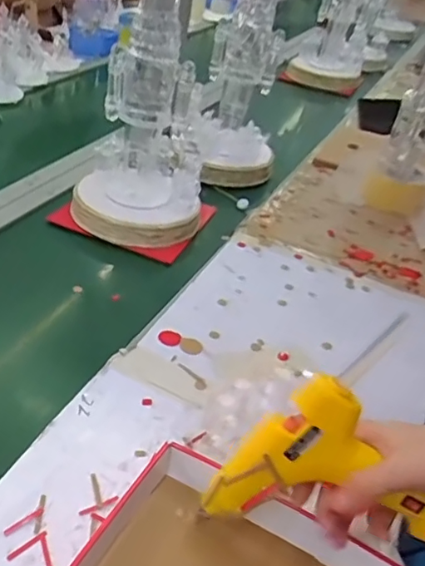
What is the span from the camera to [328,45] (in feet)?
6.21

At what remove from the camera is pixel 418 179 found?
1.10 meters

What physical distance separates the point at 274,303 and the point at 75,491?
42.6 cm

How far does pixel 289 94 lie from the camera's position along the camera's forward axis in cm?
182.3

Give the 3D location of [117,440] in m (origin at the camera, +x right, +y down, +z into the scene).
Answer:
(-0.096, 0.160, 0.513)

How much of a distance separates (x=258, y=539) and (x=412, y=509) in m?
0.14

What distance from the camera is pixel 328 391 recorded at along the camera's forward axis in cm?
38.6

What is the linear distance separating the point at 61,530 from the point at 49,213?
1.895 ft

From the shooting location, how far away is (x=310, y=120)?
184.7 cm

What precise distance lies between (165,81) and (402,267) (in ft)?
1.53

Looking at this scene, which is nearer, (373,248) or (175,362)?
(175,362)

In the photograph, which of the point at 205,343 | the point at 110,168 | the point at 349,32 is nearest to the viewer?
the point at 205,343

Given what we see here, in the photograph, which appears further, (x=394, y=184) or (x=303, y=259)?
(x=394, y=184)

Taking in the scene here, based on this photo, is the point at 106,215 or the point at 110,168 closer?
the point at 106,215

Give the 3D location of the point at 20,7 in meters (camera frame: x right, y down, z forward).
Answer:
(-0.543, -0.747, 1.566)

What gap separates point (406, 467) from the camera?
0.38 metres

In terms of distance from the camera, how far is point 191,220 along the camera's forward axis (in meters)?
0.89

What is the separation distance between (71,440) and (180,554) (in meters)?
0.16

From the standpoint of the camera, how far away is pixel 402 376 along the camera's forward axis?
72.7cm

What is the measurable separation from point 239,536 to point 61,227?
57.0cm

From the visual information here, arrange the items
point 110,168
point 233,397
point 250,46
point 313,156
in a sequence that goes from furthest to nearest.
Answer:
point 313,156 > point 250,46 > point 110,168 > point 233,397

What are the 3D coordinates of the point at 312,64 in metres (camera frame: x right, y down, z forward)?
(0.272, -0.622, 1.801)

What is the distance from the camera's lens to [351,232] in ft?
3.27
